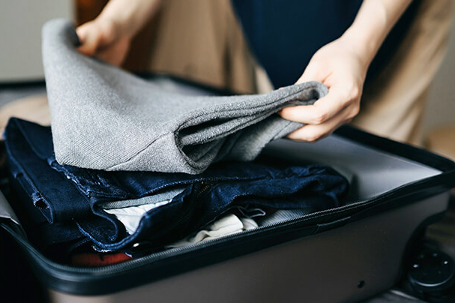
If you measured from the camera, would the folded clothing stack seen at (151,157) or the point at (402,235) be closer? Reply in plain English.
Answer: Looks like the folded clothing stack seen at (151,157).
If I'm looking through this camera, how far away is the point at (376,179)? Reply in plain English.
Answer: About 92.5 cm from the camera.
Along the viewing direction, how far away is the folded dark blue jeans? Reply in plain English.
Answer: 75.3 cm or so.
